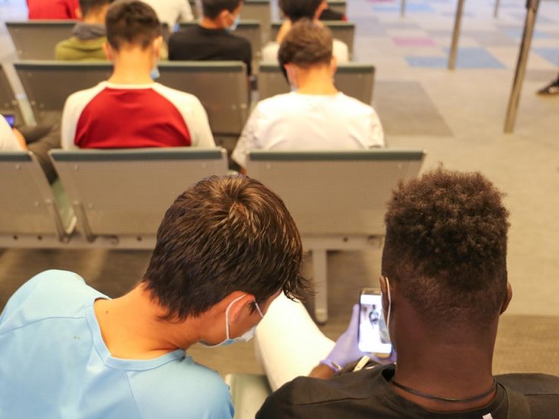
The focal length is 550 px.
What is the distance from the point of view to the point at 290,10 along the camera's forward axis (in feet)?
12.1

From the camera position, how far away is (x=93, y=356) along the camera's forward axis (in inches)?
34.7

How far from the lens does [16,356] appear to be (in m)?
0.92

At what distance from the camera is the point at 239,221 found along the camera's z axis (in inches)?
34.9

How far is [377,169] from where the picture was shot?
1992 millimetres

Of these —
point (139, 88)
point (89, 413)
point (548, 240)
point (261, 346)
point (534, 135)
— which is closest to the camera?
point (89, 413)

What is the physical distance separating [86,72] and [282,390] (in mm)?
2456

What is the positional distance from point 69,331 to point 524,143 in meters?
4.03

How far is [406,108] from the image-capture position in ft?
16.1

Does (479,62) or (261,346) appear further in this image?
(479,62)

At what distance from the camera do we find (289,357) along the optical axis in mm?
1582

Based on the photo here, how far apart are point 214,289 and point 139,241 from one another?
145cm

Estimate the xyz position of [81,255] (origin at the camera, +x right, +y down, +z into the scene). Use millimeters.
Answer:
(-1036, 242, 2796)

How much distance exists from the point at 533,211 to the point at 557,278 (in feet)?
2.16

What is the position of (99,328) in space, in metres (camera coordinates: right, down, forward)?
(-0.31, 0.20, 0.92)

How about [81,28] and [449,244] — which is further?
[81,28]

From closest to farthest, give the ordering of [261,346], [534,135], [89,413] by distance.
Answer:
1. [89,413]
2. [261,346]
3. [534,135]

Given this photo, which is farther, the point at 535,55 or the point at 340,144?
the point at 535,55

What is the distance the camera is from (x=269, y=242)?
90 centimetres

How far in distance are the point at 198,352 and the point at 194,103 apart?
1.03 m

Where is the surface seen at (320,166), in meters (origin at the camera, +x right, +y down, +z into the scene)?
(0.15, -0.16, 1.97)

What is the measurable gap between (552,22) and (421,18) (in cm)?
185

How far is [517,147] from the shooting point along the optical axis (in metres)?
4.16
